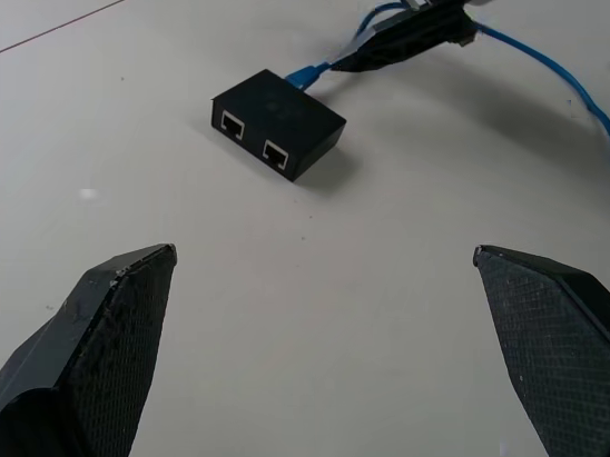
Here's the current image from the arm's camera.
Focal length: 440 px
<question>Which one's nearer, the point at (264, 65) or the point at (78, 443)?</question>
<answer>the point at (78, 443)</answer>
<question>Looking at this photo, what's the depth of the point at (127, 421)?</question>
<answer>0.072 meters</answer>
<question>Depth to the point at (347, 61), please.</question>
<answer>0.272 meters</answer>
<question>I need to know: is the point at (288, 77) nearer the camera than the point at (537, 315) is?</question>
<answer>no</answer>
